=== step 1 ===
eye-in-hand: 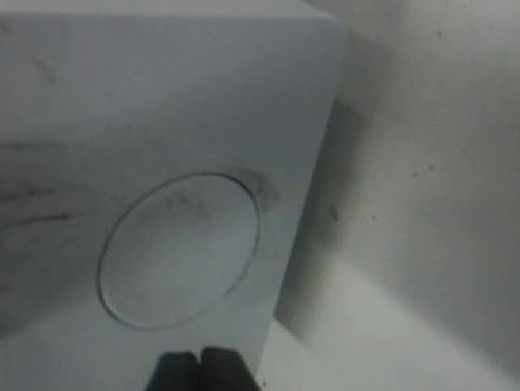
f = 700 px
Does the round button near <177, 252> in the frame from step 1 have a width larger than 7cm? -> No
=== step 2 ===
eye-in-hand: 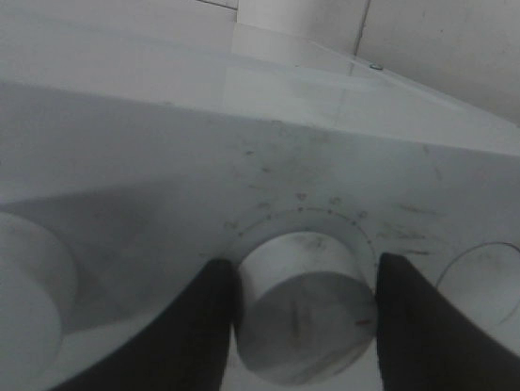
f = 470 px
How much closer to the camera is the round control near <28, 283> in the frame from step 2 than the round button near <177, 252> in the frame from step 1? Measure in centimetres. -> 4.5cm
